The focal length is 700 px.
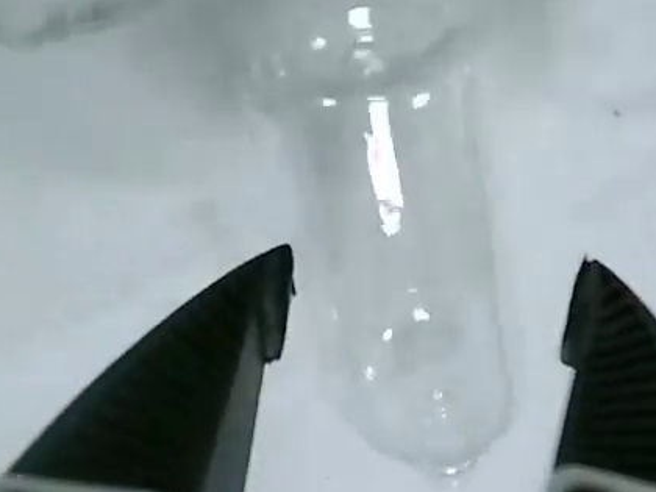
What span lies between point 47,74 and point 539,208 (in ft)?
0.37

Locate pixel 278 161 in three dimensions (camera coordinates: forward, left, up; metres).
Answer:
(0.152, 0.011, 0.018)

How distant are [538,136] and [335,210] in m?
0.05

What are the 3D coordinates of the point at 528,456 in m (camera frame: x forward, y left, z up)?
(0.220, -0.062, -0.065)

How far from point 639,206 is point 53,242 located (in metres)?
0.14

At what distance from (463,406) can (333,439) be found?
3.8cm

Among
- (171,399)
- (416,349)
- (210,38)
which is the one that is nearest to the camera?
(171,399)

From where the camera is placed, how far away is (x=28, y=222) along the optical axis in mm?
156

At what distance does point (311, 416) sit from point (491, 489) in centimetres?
6.8

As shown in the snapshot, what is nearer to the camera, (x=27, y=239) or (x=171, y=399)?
(x=171, y=399)

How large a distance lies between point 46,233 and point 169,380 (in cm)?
7.1

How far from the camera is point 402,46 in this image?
14.2 cm

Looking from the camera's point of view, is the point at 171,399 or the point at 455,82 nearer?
the point at 171,399

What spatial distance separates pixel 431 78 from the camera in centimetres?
14.6

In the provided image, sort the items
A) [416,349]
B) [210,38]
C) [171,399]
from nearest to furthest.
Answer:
[171,399] < [210,38] < [416,349]

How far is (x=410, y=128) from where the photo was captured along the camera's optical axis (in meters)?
0.15

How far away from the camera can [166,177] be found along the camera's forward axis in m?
0.15

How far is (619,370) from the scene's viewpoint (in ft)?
0.33

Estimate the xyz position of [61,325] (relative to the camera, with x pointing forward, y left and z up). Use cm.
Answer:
(17.4, 6.4, -1.9)

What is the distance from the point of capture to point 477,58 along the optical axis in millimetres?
144

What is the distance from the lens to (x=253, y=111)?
14.7 cm

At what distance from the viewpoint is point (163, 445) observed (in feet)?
0.30
